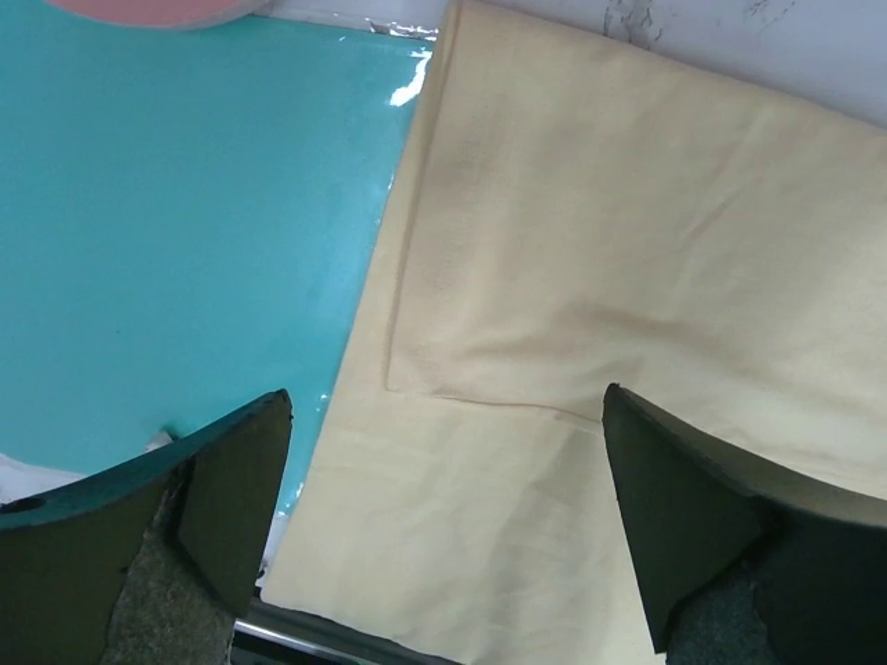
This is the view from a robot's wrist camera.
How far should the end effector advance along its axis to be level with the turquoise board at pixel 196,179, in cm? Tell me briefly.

Estimated 12 cm.

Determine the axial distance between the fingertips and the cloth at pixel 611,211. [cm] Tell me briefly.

Estimated 10 cm.

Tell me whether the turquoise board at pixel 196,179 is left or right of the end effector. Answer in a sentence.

It's left for the turquoise board at pixel 196,179.

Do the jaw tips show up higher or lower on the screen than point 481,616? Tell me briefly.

The jaw tips are higher in the image.

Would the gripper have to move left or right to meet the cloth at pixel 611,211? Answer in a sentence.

That's right.

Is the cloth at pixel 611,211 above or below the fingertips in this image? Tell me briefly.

The cloth at pixel 611,211 appears above the fingertips in the image.

